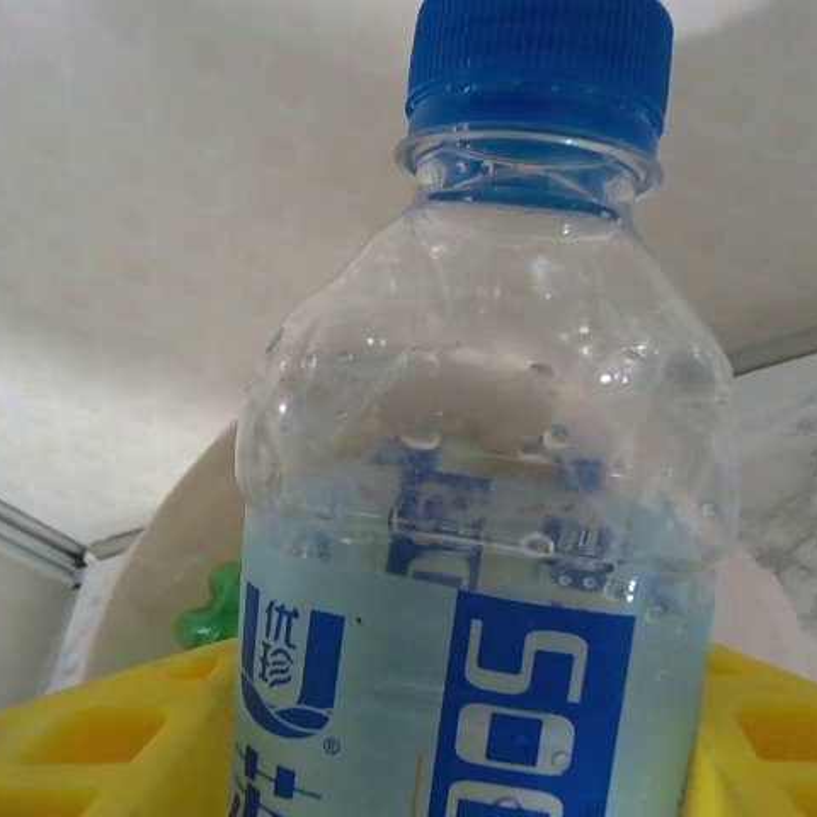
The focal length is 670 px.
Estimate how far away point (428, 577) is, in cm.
6.3
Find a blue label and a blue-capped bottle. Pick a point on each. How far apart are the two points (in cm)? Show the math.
Blue label: pixel (535, 671), depth ≈ 6.1 cm
Blue-capped bottle: pixel (489, 480), depth ≈ 6.6 cm
Gap in the image plane ≈ 1.7 cm
Depth gap = 6.6 - 6.1 = 0.5 cm
Distance = √(gap in the image plane² + depth gap²) = √(1.7² + 0.5²) = 1.8 cm
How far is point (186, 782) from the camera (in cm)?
6.1
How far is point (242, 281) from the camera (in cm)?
53.1
